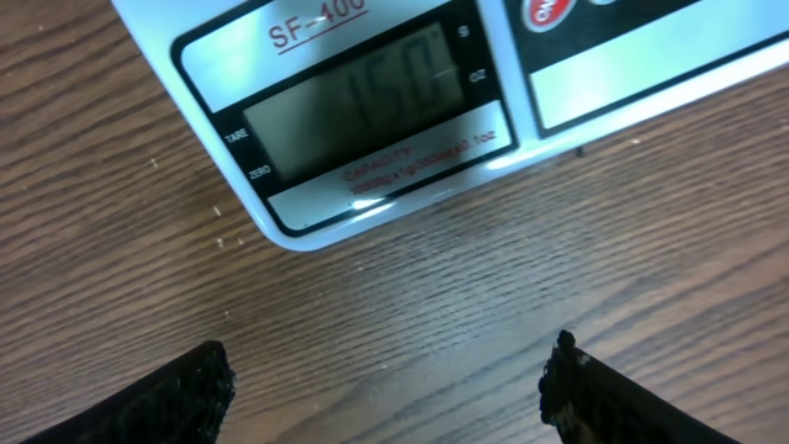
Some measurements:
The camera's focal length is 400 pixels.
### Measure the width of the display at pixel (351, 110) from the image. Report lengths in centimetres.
2.1 cm.

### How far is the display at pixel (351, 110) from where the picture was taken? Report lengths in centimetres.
9.8 cm.

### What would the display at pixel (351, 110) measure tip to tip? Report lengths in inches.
2.0 in.

